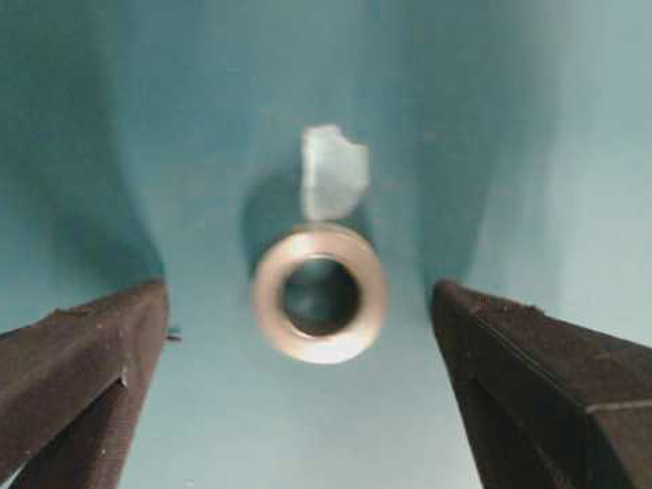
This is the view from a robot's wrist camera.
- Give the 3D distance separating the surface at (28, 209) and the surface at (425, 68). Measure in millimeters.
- 78 mm.
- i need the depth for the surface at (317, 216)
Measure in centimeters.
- 16.4 cm.
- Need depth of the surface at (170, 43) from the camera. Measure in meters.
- 0.156 m.
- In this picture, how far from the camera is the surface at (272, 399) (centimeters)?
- 17.1 cm.
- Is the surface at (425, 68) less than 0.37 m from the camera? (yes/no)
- Yes.
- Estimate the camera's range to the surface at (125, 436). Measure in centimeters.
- 14.5 cm.
